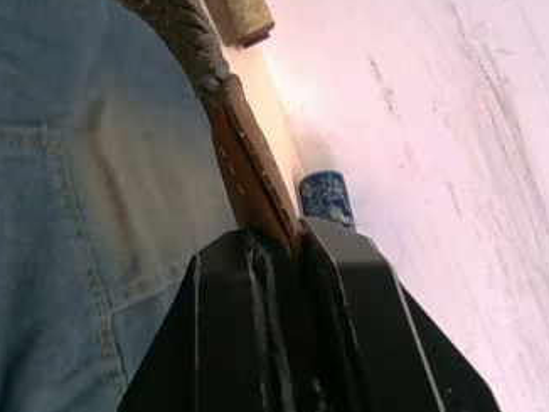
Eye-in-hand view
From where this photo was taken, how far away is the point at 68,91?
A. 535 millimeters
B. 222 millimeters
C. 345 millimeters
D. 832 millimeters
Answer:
C.
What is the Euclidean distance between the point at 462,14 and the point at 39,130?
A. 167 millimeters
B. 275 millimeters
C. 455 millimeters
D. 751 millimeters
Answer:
C.
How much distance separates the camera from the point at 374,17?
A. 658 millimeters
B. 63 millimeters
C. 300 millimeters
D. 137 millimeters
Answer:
A.
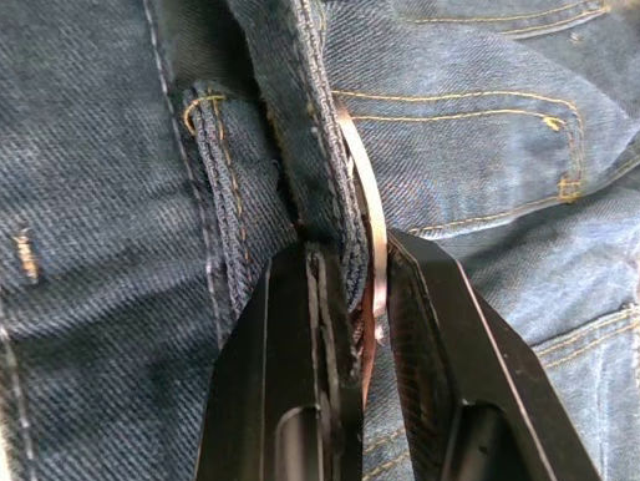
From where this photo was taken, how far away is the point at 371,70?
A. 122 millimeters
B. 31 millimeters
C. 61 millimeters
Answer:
A.
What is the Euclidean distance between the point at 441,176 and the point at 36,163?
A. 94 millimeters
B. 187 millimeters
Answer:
A.
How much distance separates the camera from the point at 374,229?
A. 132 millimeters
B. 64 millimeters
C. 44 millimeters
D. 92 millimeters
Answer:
D.
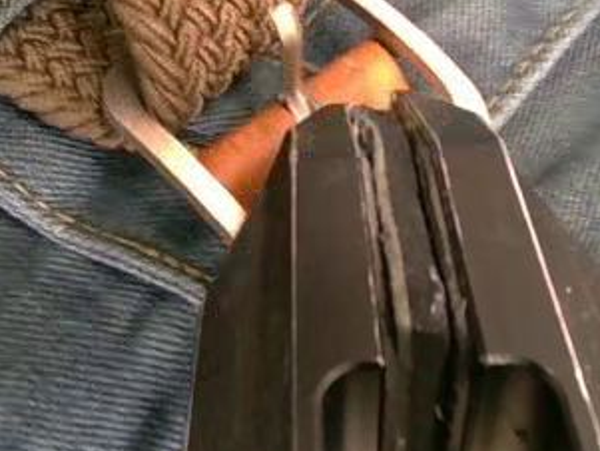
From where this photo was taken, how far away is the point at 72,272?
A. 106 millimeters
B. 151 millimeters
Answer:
A.
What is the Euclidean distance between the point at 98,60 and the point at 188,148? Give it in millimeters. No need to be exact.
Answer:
17 millimeters.
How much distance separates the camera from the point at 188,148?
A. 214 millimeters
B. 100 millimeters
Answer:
B.
